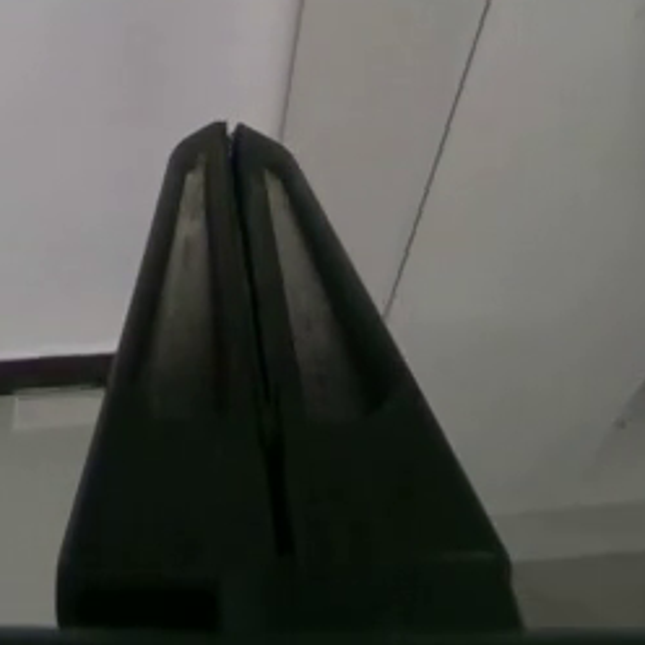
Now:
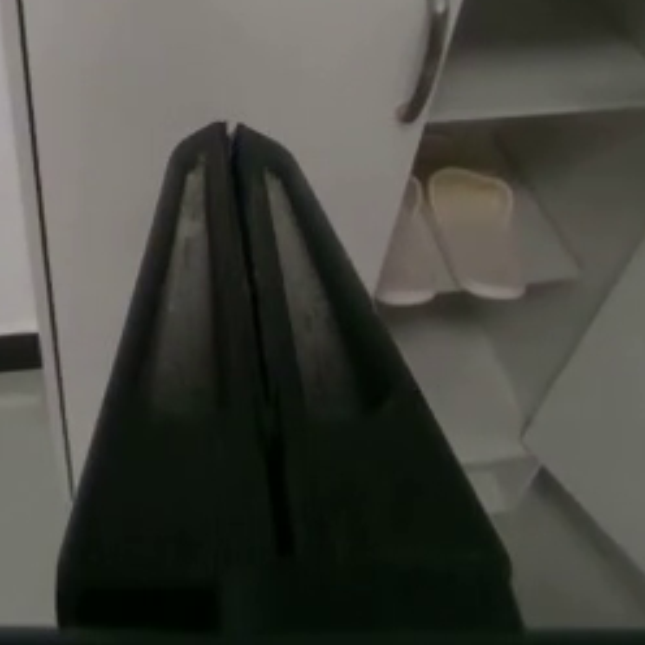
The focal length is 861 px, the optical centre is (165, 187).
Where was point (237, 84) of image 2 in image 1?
out of view
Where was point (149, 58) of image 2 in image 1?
[578, 94]
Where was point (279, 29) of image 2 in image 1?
out of view
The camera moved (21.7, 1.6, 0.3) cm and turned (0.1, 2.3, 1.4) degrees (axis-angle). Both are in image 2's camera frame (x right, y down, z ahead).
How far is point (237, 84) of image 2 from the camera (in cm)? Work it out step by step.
In image 1: out of view, so can't triangulate
Estimated depth ≈ 50.8 cm
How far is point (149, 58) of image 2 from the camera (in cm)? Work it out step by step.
In image 1: (578, 94)
Lens distortion: small
Without the rotation = (578, 94) rotated by (-0.1, -2.3, -1.4) degrees = (534, 88)
Parallax in x = 534 - 149 = 385 px
Pixels from centre = 534 - 165 = 369 px
Depth = (focal length * move right - pixels from centre * move ahead) / parallax = (861 * 21.7 - 369 * 0.3) / 385 = (18683.7 - 110.7) / 385 = 18573 / 385 = 48.2 cm
